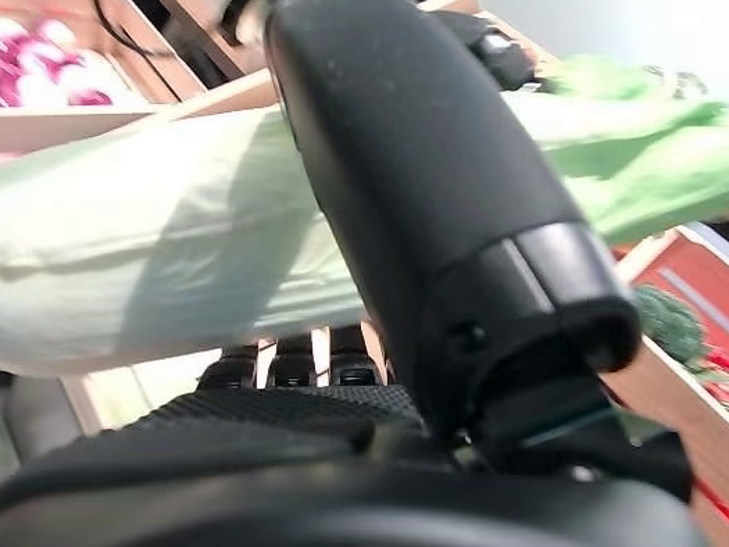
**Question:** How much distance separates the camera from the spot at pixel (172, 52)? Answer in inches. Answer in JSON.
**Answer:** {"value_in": 26}

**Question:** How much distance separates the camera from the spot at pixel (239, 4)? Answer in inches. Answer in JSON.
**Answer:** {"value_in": 9}

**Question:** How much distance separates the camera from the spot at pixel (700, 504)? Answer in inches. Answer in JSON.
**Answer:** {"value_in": 14}

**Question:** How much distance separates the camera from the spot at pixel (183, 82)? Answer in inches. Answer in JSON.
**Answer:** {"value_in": 26}

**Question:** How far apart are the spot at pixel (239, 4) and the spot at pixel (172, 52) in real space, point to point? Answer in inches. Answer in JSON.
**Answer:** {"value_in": 22}

